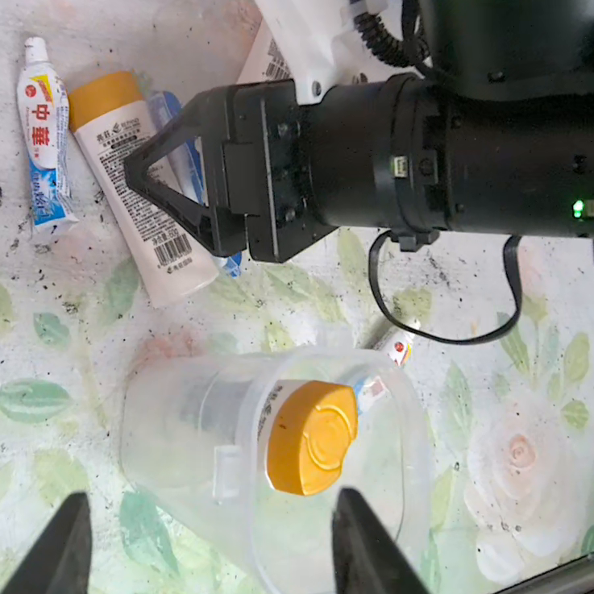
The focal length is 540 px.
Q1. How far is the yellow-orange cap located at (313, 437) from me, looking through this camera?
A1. About 19.3 centimeters.

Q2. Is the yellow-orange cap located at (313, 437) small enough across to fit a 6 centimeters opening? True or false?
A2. True.

